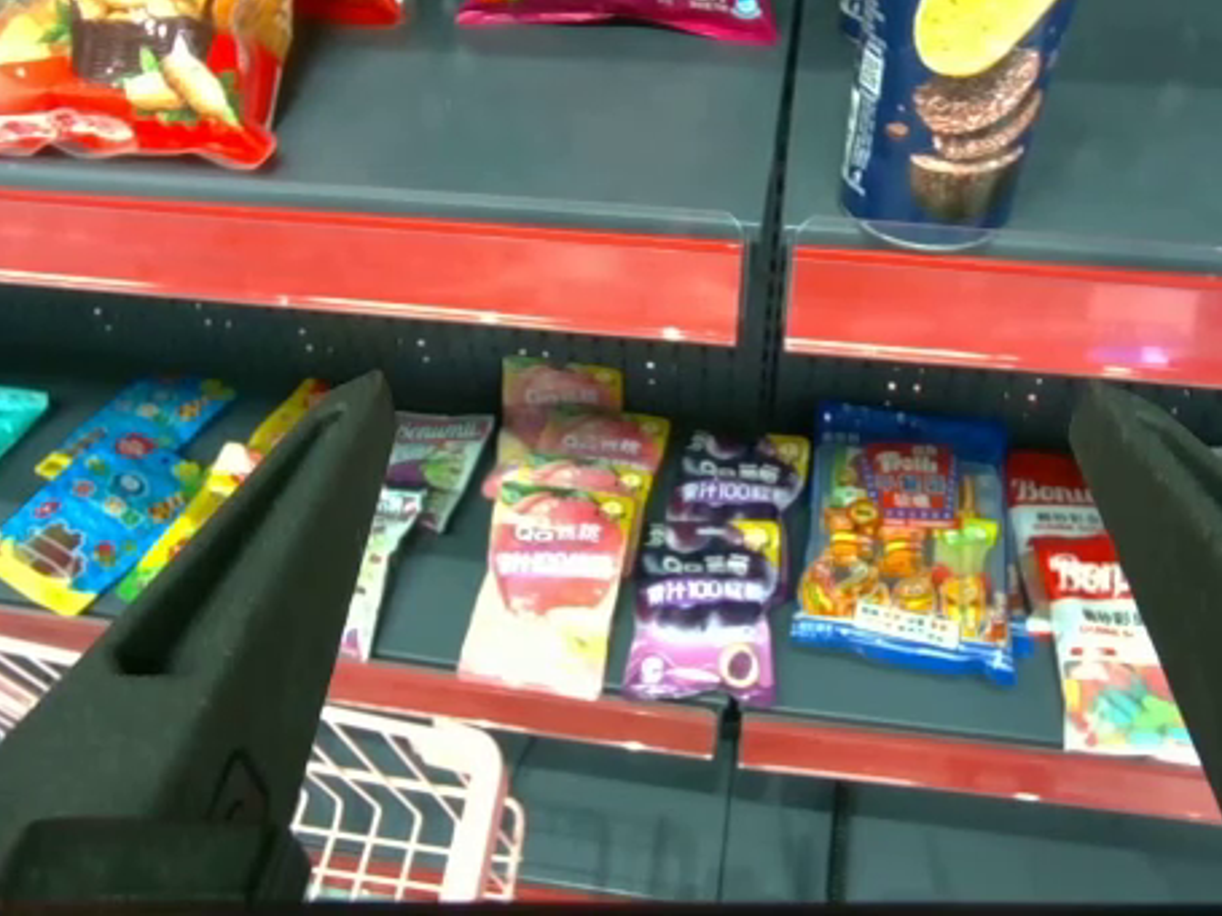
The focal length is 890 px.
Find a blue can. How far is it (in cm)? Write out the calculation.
Position in the image: (970, 6)
Edges: (857, 79), (1040, 104)
Size in pixels = √((1040 - 857)² + (104 - 79)²) = 185 px
Physical size ≈ 6.1 cm
Distance = focal length · physical size / size in pixels = 890 · 6.1 / 185 = 29.3 cm
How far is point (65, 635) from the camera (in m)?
0.748
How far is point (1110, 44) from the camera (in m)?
0.446
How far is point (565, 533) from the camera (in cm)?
69.5
